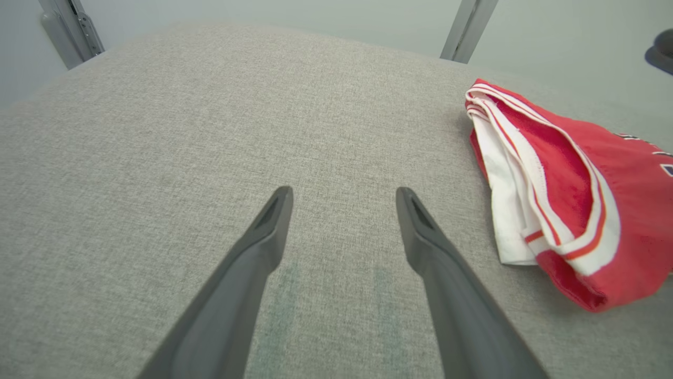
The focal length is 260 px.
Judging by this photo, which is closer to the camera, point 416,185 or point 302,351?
point 302,351

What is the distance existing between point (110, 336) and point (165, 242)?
1.85 inches

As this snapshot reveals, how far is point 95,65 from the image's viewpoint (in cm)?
25.4

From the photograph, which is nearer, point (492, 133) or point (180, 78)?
point (492, 133)

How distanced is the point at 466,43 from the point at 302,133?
0.61 metres

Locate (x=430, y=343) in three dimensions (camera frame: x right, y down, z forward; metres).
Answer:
(0.045, 0.082, 0.124)

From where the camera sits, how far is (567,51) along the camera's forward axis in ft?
1.96

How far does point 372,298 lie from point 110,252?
0.14m

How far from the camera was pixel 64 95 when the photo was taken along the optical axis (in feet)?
0.69

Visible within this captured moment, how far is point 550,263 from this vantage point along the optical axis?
0.13 m

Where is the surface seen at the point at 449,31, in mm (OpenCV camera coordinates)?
(265, -352, 603)

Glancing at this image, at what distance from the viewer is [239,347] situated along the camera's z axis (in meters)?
0.06

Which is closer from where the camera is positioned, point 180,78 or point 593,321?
point 593,321

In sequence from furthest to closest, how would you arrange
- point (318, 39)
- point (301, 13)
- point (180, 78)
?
1. point (301, 13)
2. point (318, 39)
3. point (180, 78)

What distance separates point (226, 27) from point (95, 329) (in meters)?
0.38

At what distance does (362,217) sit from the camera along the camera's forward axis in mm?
161

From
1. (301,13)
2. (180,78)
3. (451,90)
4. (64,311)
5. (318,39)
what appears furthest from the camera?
(301,13)

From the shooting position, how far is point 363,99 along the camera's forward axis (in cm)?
24.7

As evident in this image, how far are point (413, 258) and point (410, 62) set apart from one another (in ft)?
1.04

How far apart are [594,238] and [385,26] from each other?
2.054 ft

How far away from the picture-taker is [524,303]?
0.14 meters

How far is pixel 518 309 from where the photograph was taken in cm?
13.8

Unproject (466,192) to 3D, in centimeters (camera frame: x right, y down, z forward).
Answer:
(9.3, 1.0, 18.4)
